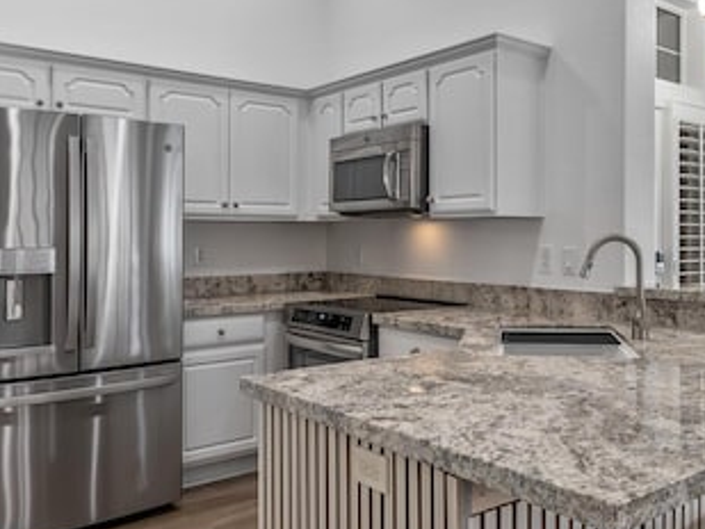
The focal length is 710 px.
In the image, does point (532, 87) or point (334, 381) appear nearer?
point (334, 381)

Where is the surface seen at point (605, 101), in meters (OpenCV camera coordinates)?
(1.19, -0.76, 3.20)

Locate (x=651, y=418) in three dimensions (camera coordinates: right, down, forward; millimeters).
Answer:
(605, 310, 1389)

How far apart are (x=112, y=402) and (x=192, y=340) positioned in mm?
526

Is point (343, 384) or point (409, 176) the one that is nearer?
point (343, 384)

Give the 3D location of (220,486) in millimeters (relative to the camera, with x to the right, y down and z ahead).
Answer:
(-683, 1182, 3975)

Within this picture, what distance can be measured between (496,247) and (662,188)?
5.39ft

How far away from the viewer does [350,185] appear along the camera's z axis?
4.12 m

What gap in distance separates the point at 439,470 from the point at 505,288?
2.56 meters

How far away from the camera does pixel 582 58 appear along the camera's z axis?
3.29 metres

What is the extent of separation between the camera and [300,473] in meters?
1.66

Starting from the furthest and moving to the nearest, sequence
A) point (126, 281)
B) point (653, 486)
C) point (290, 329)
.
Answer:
point (290, 329) > point (126, 281) > point (653, 486)

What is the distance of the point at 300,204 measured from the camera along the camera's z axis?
4642 mm

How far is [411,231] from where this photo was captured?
4387mm

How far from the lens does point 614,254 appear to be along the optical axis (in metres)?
3.21

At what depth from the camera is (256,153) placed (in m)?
4.43

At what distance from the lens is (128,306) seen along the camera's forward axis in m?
3.51

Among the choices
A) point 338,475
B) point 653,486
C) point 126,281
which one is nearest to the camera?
point 653,486

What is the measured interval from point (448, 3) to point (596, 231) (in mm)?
1691

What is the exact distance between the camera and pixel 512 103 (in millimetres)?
3352

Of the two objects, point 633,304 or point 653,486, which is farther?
point 633,304

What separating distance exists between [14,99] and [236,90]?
1182mm

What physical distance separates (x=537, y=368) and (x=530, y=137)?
1819 millimetres
